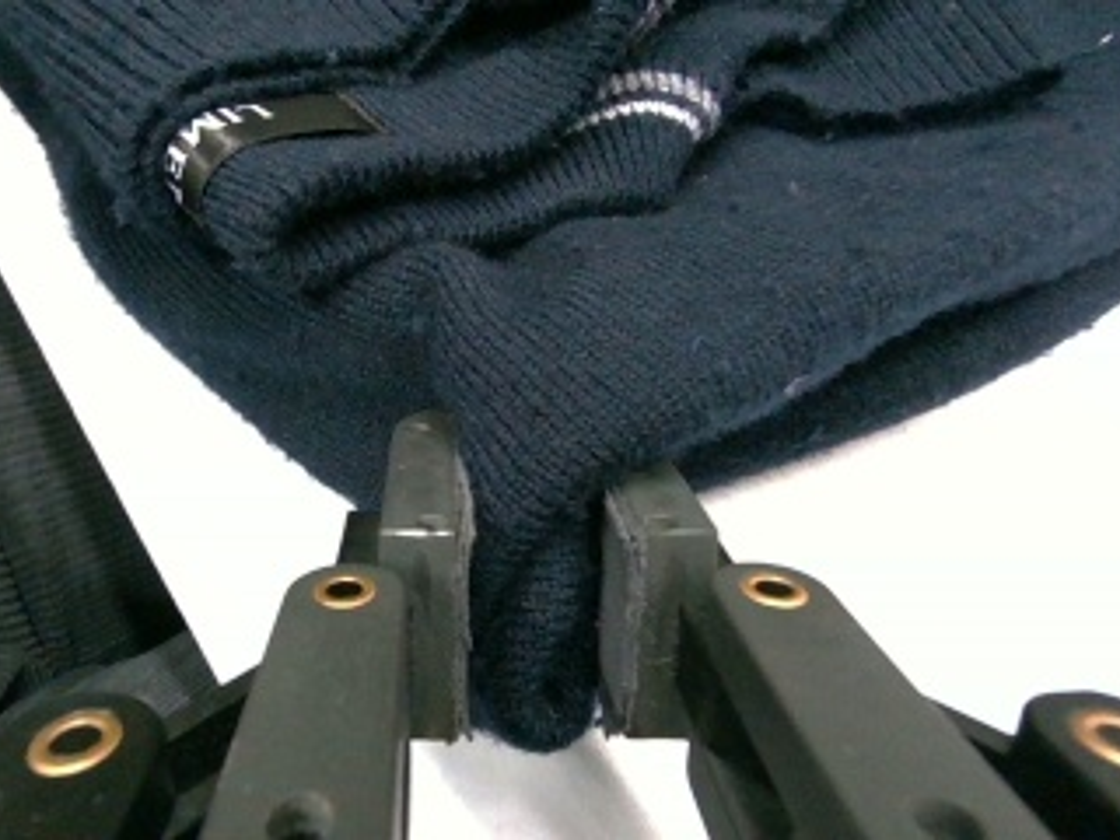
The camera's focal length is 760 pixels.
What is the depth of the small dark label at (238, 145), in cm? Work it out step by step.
True size ~ 2.4 cm
Edges: (169, 177), (341, 99)
Size in pixels = sqrt((341 - 169)**2 + (177 - 99)**2) = 189 px
Distance from the camera = focal length * true size / size in pixels = 760 * 2.4 / 189 = 9.7 cm
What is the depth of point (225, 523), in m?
0.138
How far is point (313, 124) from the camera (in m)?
0.095
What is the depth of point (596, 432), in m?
0.079
